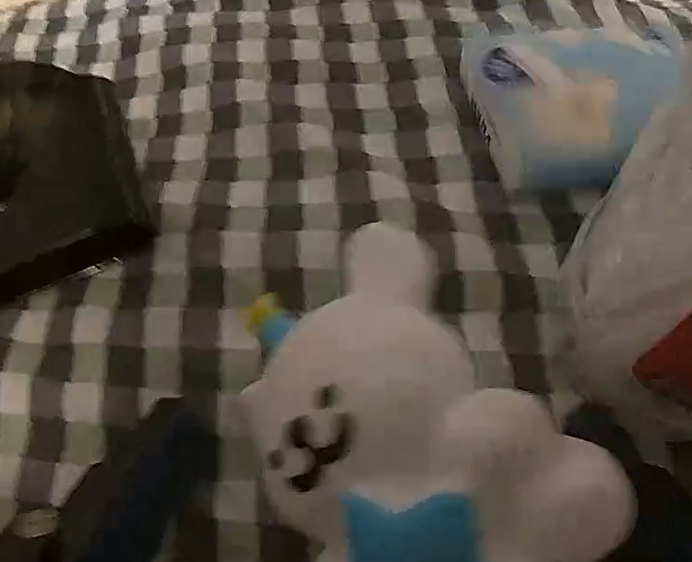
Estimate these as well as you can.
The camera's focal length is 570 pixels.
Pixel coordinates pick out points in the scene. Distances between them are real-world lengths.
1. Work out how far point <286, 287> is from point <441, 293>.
Approx. 3.6cm.
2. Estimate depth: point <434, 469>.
Approx. 7.5cm.
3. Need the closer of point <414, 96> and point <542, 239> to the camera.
Point <542, 239>.
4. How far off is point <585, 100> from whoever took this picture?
Approx. 13.6cm.
